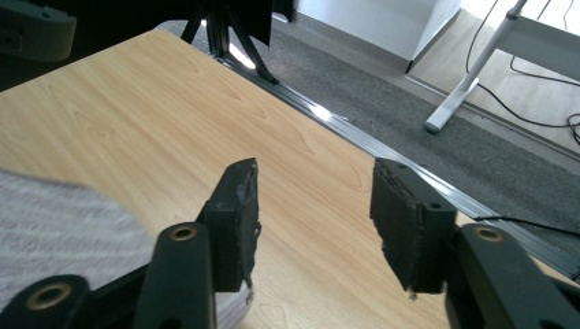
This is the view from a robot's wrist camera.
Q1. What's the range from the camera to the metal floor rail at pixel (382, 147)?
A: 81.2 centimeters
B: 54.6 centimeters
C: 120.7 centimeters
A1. C

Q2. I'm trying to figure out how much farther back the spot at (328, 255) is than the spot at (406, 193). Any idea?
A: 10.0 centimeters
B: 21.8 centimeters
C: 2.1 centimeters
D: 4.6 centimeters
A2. B

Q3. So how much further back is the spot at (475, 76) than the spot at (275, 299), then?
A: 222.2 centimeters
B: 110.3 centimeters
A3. B

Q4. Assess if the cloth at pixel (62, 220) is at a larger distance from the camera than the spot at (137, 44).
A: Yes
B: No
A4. B

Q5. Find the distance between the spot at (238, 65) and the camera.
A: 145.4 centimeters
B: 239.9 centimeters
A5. A

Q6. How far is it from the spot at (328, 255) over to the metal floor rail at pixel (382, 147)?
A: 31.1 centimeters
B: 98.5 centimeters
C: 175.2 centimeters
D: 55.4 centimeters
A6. B

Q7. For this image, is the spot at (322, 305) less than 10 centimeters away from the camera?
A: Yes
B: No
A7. B

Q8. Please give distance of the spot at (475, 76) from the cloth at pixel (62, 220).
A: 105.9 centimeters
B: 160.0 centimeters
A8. B

